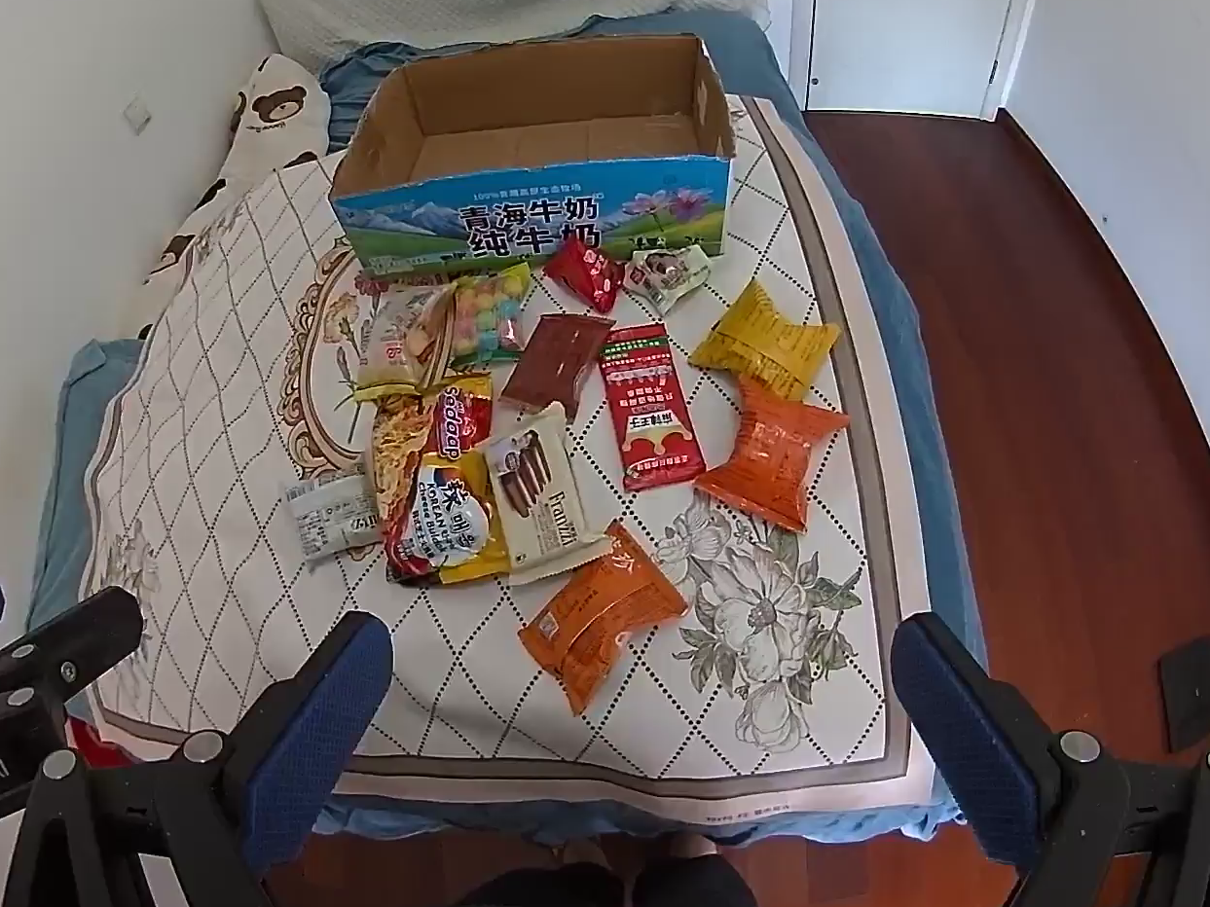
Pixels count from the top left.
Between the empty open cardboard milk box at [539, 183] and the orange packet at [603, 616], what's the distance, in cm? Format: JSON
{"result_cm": 27}
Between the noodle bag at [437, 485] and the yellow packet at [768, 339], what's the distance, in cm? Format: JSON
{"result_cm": 22}
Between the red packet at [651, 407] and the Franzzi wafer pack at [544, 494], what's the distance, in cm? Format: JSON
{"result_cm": 9}
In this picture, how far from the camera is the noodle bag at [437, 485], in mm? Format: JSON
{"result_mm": 357}
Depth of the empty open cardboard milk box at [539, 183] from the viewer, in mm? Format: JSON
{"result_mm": 360}
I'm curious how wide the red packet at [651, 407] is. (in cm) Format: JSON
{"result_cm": 5}
